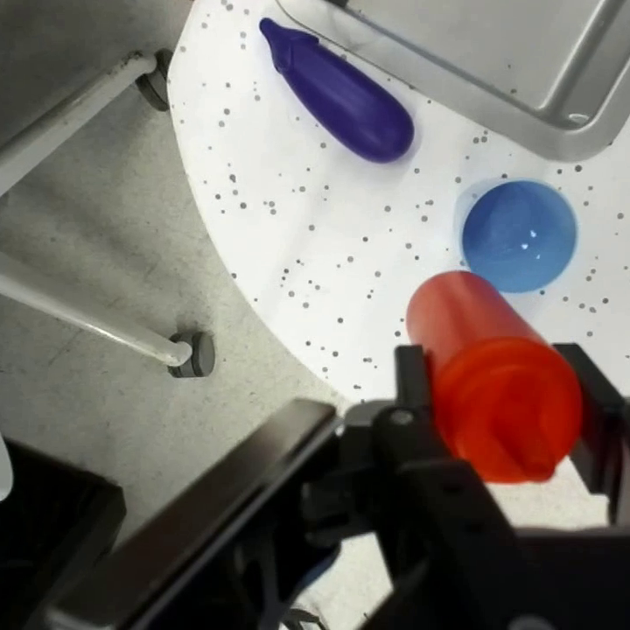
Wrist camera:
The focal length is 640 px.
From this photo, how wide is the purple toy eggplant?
1.1 inches
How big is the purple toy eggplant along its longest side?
3.1 inches
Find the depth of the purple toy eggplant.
11.3 inches
